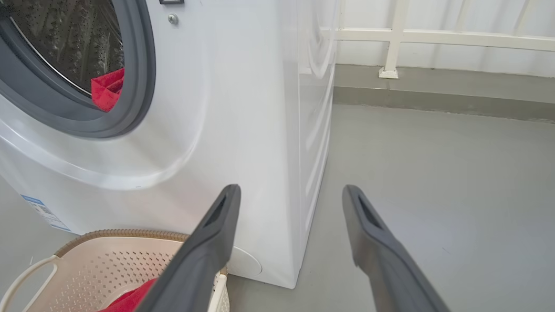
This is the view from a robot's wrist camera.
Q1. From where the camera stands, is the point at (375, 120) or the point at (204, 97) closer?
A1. The point at (204, 97).

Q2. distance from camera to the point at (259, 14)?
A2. Roughly 19.3 centimetres.

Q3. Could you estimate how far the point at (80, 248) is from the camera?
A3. Roughly 42.6 centimetres.

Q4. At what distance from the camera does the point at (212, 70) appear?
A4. Roughly 23.3 centimetres.

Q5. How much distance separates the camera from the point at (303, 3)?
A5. Roughly 24.0 centimetres.

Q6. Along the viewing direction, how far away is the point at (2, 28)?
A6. Roughly 37.6 centimetres.

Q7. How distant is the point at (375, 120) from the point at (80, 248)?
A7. Roughly 92.5 centimetres.

